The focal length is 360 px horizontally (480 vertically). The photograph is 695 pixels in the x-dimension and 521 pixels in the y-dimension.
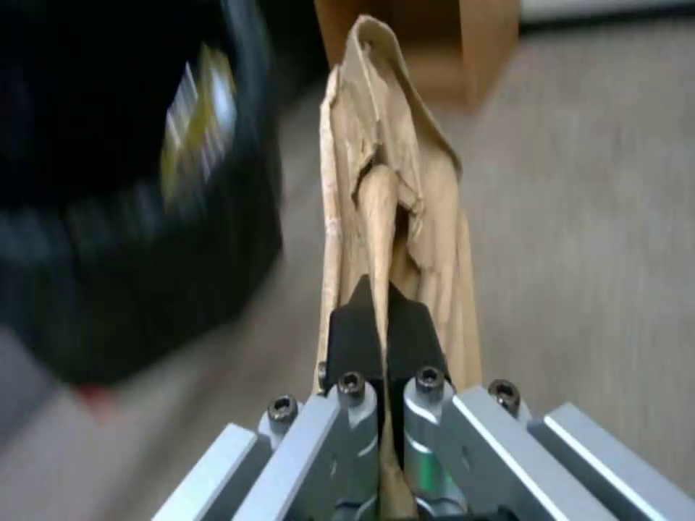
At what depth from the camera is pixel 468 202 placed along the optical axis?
25.36 inches

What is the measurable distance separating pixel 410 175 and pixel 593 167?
0.60m

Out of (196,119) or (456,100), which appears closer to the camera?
(196,119)

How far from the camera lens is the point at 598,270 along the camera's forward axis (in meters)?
0.47

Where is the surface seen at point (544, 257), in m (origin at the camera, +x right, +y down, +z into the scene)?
(0.286, 0.001, 0.516)

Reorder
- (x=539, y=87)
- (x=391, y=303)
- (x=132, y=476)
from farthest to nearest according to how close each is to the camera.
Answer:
(x=539, y=87)
(x=132, y=476)
(x=391, y=303)

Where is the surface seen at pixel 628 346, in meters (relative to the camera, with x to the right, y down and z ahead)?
(0.321, 0.078, 0.404)

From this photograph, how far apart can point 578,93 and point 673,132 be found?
0.19 meters

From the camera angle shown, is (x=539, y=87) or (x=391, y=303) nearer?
(x=391, y=303)

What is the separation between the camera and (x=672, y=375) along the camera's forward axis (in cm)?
37.3

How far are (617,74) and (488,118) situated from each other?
10.30 inches

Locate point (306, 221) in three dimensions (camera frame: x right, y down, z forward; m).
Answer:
(-0.088, -0.057, 0.766)

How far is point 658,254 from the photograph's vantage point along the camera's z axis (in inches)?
18.21

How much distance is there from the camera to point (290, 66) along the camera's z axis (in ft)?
3.64

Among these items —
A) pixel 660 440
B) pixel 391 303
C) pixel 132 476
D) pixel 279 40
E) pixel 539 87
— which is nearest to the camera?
pixel 391 303

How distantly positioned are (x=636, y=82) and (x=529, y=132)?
0.726 feet

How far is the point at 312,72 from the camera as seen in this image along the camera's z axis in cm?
118.6

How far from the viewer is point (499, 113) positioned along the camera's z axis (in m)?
0.79

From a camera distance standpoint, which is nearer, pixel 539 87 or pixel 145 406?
pixel 145 406

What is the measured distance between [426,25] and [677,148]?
27.85 inches

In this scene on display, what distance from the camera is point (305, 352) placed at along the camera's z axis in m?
0.55

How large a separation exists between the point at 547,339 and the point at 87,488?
0.66 m

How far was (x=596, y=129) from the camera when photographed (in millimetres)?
654
